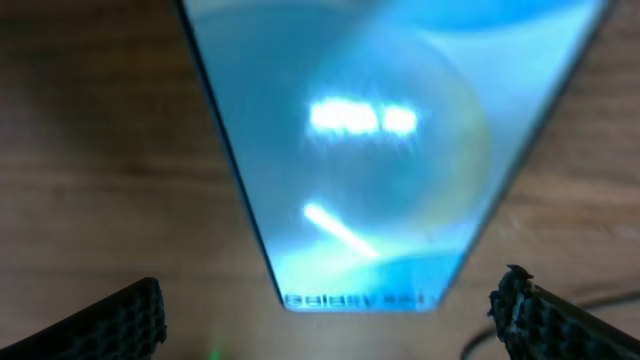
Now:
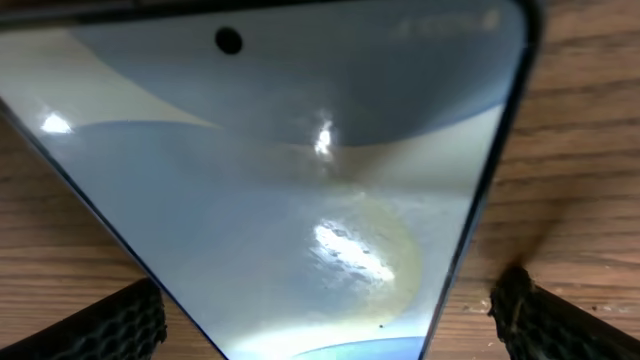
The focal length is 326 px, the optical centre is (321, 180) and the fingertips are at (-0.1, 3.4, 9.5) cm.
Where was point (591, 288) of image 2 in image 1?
[612, 209]
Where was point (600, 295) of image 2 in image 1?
[619, 217]
